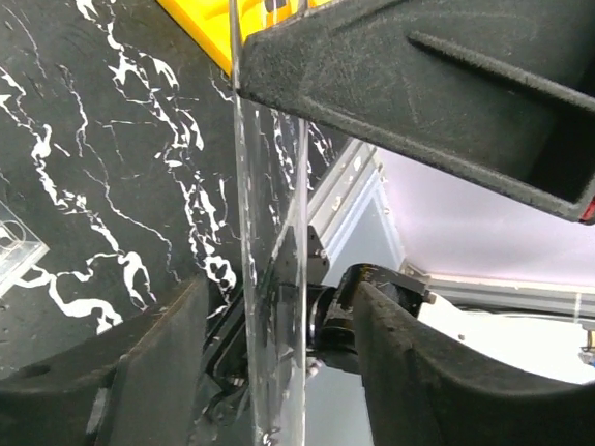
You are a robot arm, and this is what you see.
what is the distance from camera to point <388, 158> minus the distance to point <576, 35>
a: 54.1 cm
b: 83.3 cm
c: 35.1 cm
d: 22.8 cm
a: 54.1 cm
Which of point <406, 381> and point <375, 223> is at the greater distance from the camera?
a: point <406, 381>
b: point <375, 223>
b: point <375, 223>
How far is point <24, 242> from where the picture was taken?
a: 37.7 cm
b: 26.0 cm
b: 26.0 cm
Depth estimate for point <200, 421>, please.
a: 23.5 cm
b: 37.6 cm
c: 60.3 cm
b: 37.6 cm
Work out how far point <343, 162> is from the camera's viewpoint.
a: 12.6 cm
b: 26.8 cm
c: 5.9 cm
d: 57.1 cm
d: 57.1 cm
